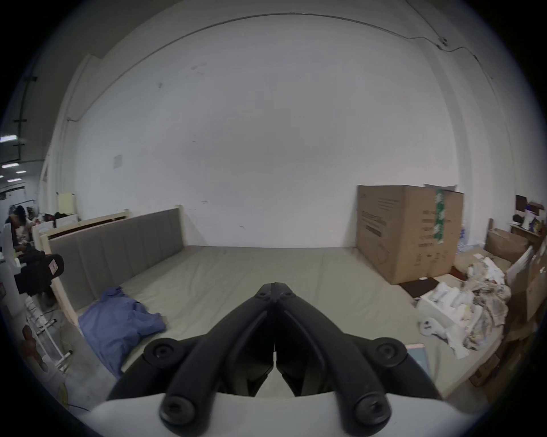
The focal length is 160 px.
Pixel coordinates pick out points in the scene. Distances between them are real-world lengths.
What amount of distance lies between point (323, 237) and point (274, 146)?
80.7 cm

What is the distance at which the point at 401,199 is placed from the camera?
0.591 m

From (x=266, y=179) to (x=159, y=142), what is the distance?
1174 millimetres

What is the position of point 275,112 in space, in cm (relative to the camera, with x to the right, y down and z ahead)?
(1.5, -84.7, 110.7)

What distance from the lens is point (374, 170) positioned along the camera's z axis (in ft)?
3.603

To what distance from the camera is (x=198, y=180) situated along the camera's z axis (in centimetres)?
126.8

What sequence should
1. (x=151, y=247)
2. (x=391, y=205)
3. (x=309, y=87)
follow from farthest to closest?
(x=309, y=87), (x=151, y=247), (x=391, y=205)

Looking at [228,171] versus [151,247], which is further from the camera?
[228,171]

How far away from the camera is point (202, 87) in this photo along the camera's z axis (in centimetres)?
110.8

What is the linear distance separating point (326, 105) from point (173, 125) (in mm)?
1395

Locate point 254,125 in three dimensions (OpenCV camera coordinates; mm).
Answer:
(-152, -738, 1144)

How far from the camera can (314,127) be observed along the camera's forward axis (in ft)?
3.606

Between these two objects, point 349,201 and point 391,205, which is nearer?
point 391,205

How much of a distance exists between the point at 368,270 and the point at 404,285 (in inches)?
9.44

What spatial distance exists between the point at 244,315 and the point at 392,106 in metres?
1.752

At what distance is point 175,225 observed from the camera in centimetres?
121.9

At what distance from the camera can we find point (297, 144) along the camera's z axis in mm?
1140

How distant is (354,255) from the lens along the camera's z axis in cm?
103.4

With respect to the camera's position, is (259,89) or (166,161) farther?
(166,161)

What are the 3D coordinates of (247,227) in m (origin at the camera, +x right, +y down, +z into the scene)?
(-0.208, 0.073, 1.293)

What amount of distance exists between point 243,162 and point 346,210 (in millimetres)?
889

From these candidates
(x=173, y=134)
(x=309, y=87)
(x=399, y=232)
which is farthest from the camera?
(x=173, y=134)

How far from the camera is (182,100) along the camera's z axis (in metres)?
1.145
